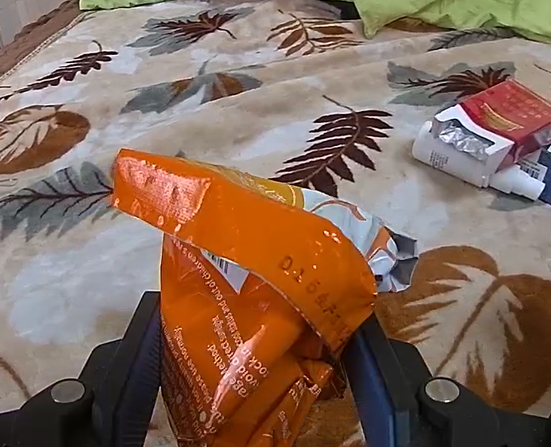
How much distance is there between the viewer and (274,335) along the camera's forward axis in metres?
0.086

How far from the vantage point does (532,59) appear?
474 mm

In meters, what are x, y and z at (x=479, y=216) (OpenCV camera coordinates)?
(0.131, -0.003, 0.273)

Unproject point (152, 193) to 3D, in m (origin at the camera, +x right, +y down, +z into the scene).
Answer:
(-0.028, -0.007, 0.101)

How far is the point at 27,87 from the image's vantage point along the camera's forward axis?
46.3cm

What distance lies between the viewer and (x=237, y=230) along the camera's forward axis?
9.0cm

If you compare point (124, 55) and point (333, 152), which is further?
point (124, 55)

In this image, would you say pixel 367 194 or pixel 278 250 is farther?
pixel 367 194

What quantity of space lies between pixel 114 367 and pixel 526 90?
1.048 ft

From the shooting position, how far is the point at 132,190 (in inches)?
4.13

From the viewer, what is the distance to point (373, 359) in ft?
0.295

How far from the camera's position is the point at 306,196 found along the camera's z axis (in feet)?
0.367

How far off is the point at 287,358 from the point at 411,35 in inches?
20.81

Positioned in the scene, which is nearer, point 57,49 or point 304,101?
point 304,101

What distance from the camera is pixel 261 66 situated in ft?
1.396

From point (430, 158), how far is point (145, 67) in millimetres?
335

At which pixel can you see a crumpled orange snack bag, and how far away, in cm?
(258,330), 8.7 cm

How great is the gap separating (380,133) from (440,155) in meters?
0.062
